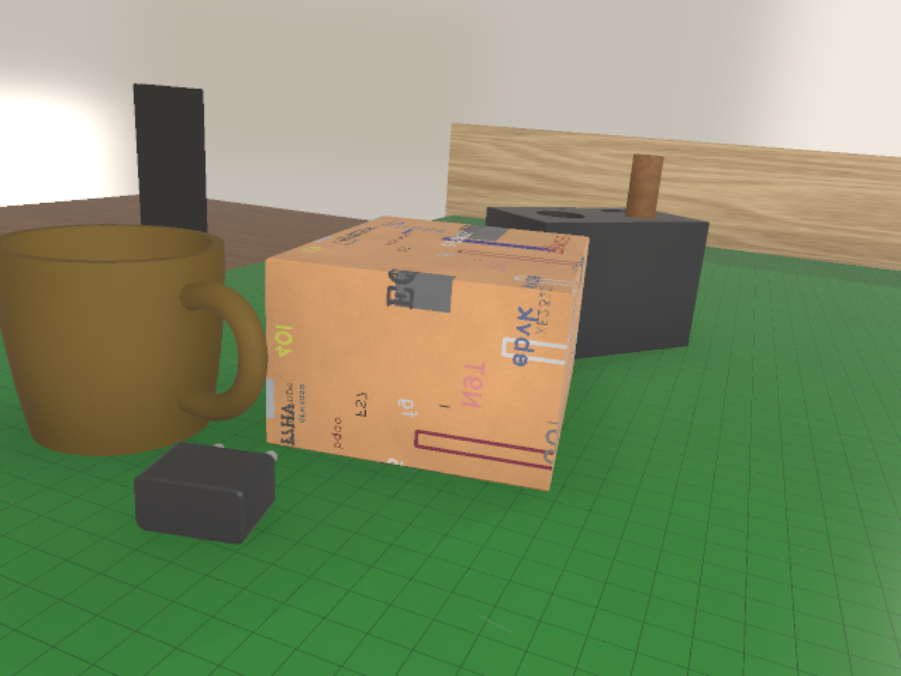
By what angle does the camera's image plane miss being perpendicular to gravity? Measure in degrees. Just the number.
73
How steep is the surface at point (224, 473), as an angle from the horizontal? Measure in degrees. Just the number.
0
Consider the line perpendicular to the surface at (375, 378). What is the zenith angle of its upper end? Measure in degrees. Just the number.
90
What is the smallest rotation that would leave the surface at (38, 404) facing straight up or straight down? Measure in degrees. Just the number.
82
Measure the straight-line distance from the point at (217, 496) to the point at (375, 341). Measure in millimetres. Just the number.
76
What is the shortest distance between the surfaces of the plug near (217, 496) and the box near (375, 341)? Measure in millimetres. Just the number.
24
